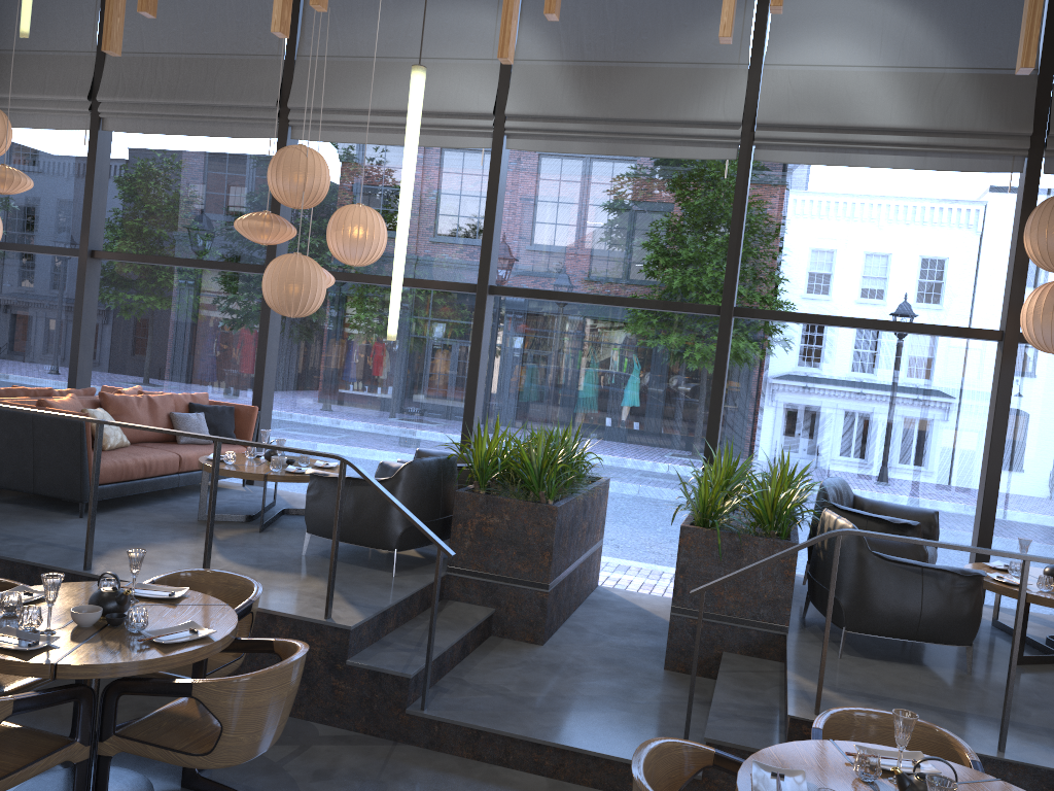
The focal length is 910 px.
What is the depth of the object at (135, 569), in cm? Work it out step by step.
Edges: (134, 547), (134, 604)
Actual size ≈ 24.6 cm
Size in pixels = 604 − 547 = 57 px
Depth = focal length × actual size / size in pixels = 910 × 24.6 / 57 = 392.7 cm
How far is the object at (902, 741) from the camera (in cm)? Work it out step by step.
Edges: (895, 708), (899, 774)
Actual size ≈ 21.6 cm
Size in pixels = √((899 − 895)² + (774 − 708)²) = 66 px
Depth = focal length × actual size / size in pixels = 910 × 21.6 / 66 = 297.8 cm
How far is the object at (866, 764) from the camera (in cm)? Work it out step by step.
Edges: (866, 749), (866, 782)
Actual size ≈ 10.8 cm
Size in pixels = 782 − 749 = 33 px
Depth = focal length × actual size / size in pixels = 910 × 10.8 / 33 = 297.8 cm
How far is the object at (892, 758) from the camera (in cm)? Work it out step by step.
Edges: (845, 755), (937, 767)
Actual size ≈ 31.8 cm
Size in pixels = √((937 − 845)² + (767 − 755)²) = 93 px
Depth = focal length × actual size / size in pixels = 910 × 31.8 / 93 = 311.2 cm
